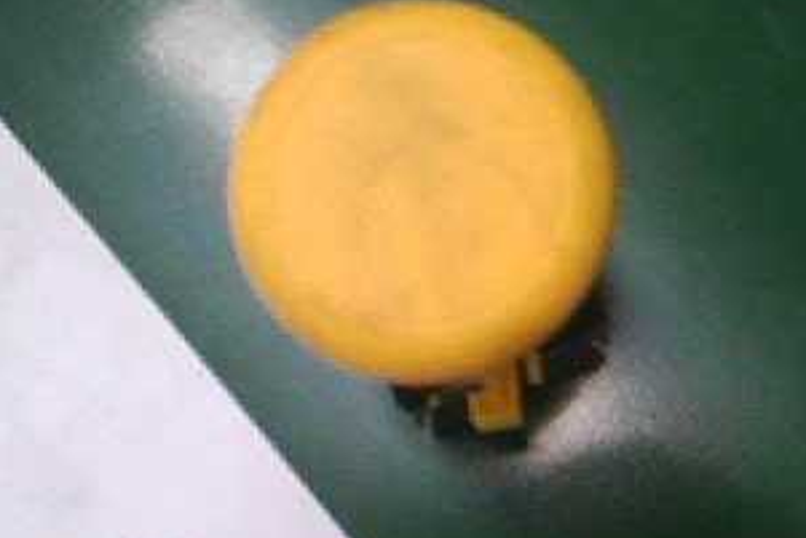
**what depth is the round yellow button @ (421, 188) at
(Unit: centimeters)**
9.1

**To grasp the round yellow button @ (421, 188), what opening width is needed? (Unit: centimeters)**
2.7

